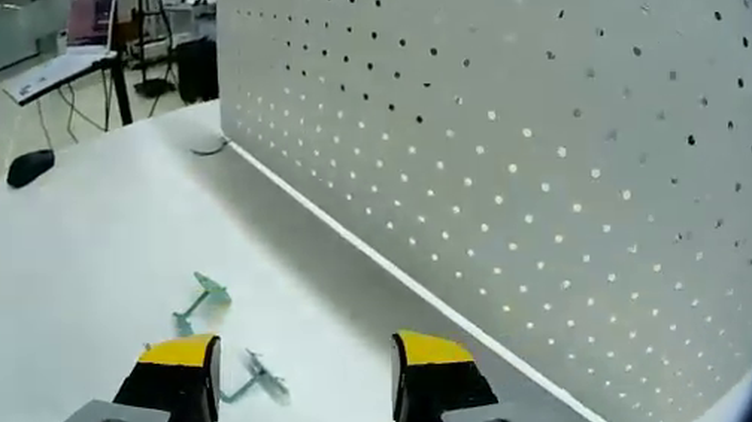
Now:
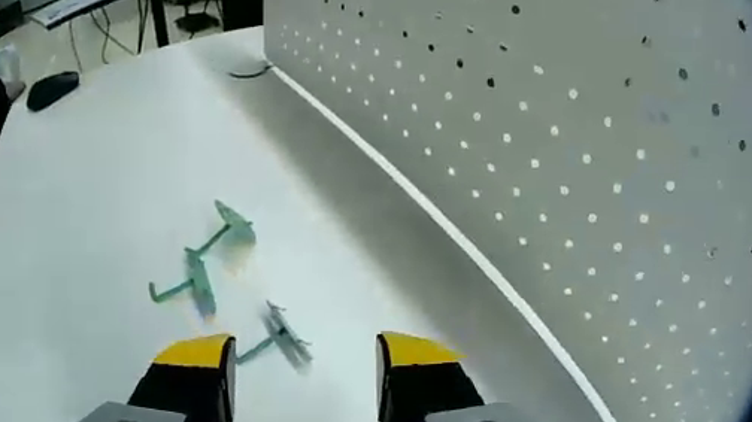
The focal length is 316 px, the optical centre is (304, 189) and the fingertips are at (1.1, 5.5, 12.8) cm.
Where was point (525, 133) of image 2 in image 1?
[485, 173]
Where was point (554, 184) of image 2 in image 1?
[519, 214]
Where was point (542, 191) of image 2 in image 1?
[508, 223]
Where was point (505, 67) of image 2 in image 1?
[456, 118]
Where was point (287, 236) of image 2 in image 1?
[259, 297]
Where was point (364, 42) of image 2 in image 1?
[321, 105]
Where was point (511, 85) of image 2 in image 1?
[464, 133]
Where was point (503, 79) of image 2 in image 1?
[456, 129]
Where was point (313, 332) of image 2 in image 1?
[289, 372]
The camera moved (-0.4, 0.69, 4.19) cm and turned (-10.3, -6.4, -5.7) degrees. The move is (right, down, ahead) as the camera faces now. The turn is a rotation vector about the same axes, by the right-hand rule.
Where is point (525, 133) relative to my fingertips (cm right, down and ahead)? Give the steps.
Same point in image 1: (485, 173)
Lens distortion: too large to triangulate
Estimated depth: about 15.6 cm
Right of the camera: about 13.5 cm
Down from the camera: about -3.4 cm
Offset = (right, down, depth) - fingertips = (13.5, -3.4, 15.6) - (1.1, 5.5, 12.8) = (12.4, -8.9, 2.8) cm
Would the fingertips close on that exact spot? no
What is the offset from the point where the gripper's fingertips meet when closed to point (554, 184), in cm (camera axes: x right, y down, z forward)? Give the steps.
Same point in image 1: (519, 214)
Lens distortion: too large to triangulate
Estimated depth: about 14.7 cm
Right of the camera: about 15.1 cm
Down from the camera: about -0.3 cm
Offset = (right, down, depth) - fingertips = (15.1, -0.3, 14.7) - (1.1, 5.5, 12.8) = (14.0, -5.8, 1.9) cm
Would the fingertips close on that exact spot? no
